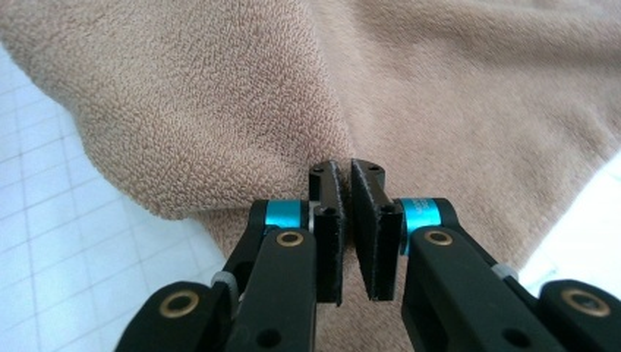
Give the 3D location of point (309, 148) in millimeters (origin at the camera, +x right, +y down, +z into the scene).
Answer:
(0, -10, 120)

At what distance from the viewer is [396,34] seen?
20.2cm

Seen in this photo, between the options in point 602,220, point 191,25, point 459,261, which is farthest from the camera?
point 602,220

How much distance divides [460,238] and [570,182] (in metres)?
0.138

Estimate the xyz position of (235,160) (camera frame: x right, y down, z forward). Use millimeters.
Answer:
(-26, -5, 110)

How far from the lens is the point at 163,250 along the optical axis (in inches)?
6.00

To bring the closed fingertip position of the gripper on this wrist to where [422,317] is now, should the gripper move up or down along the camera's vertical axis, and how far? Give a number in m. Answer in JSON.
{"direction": "down", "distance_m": 0.024}

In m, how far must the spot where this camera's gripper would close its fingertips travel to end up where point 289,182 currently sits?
0.018

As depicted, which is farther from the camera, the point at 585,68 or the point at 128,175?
the point at 585,68

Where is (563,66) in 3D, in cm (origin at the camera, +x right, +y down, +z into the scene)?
(15.3, -6.6, 19.1)

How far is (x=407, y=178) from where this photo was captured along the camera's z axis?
0.529 feet

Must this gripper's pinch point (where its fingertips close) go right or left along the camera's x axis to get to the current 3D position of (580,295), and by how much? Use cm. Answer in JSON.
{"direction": "right", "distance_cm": 3.8}

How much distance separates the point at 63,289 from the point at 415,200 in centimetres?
16.0

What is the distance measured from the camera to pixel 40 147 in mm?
185

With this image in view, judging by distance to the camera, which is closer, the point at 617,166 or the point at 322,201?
the point at 322,201

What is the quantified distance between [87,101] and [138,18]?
44mm

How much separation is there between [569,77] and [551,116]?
0.108ft

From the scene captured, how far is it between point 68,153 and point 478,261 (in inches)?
8.38

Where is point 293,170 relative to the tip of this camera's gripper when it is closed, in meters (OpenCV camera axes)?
(-0.015, -0.008, 0.007)

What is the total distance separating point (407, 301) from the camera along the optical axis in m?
0.074

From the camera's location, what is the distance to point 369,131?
17.5 cm

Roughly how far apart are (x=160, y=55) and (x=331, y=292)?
10.4 cm

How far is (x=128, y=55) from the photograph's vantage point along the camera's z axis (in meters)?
0.112

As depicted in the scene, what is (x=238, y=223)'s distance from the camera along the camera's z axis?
12.1 cm

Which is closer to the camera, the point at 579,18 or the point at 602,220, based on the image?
the point at 602,220

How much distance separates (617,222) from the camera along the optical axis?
0.153 meters

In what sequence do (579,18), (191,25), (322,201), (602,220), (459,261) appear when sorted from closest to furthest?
(459,261)
(322,201)
(191,25)
(602,220)
(579,18)
